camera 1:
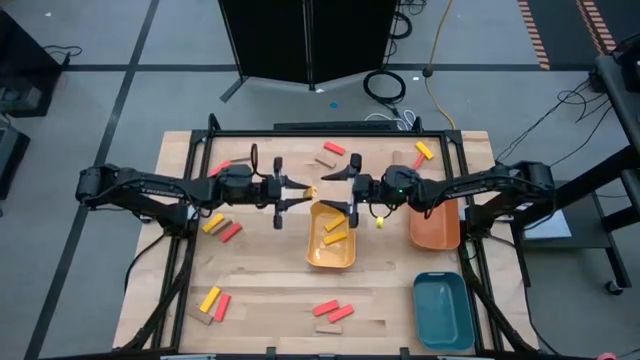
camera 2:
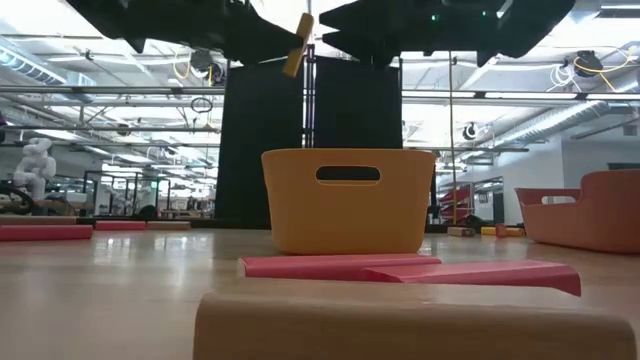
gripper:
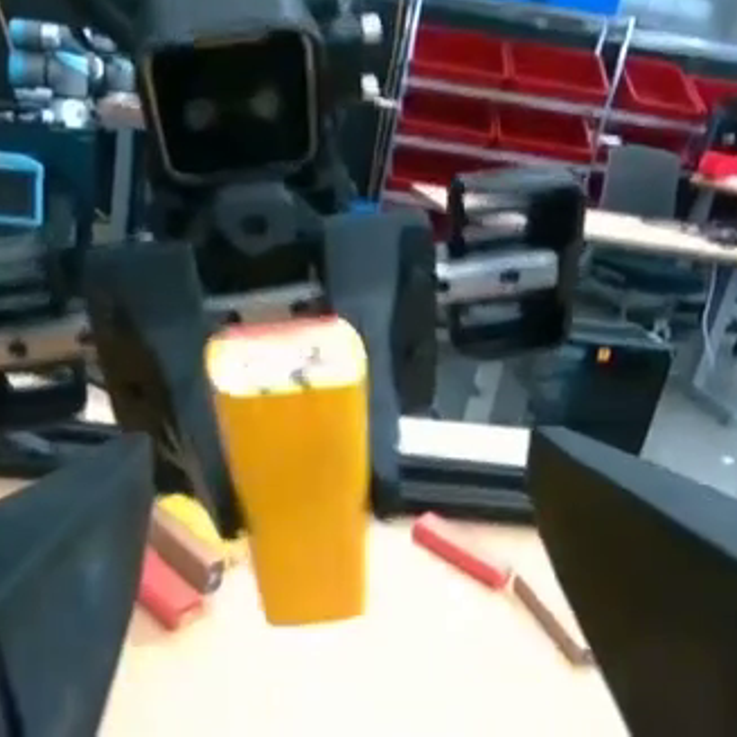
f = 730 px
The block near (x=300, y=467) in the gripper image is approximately 2.3 centimeters in width.
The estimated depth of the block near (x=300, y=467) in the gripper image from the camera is 11.9 centimeters.
